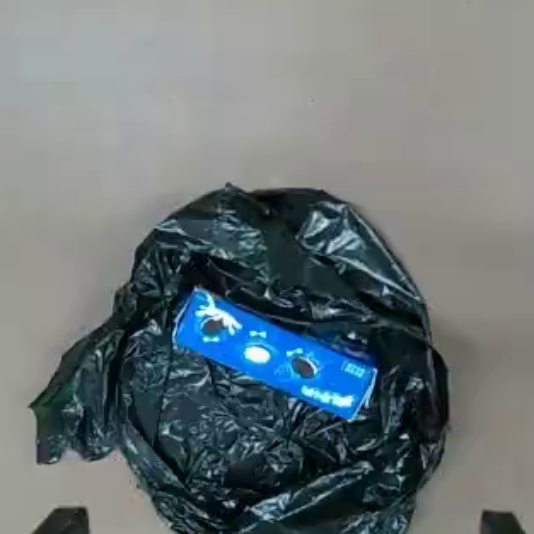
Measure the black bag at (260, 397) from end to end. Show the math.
Physical span ≈ 35.3 cm
Edge pixels: (181, 533), (364, 223)
Span in the image = √((364 − 181)² + (533 − 223)²) = 360 px
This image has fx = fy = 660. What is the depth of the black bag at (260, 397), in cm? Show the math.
Distance from the camera = focal length × physical span / span in the image = 660 × 35.3 / 360 = 64.7 cm
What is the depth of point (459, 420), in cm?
65.9
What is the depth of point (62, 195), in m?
0.61
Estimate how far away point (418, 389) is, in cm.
60.9
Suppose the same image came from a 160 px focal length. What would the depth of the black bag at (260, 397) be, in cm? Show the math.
Distance from the camera = focal length × physical span / span in the image = 160 × 35.3 / 360 = 15.7 cm
